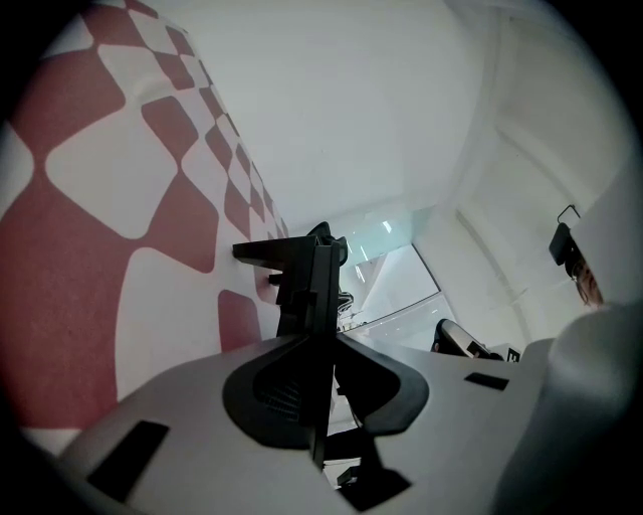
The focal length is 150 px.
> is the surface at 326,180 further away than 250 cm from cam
nope
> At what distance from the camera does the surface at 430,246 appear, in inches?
79.5 in
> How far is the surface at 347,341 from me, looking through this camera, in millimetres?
88 mm
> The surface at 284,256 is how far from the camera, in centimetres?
13.0 cm
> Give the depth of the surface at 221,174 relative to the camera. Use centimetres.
16.7 cm
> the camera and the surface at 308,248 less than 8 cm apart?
nope
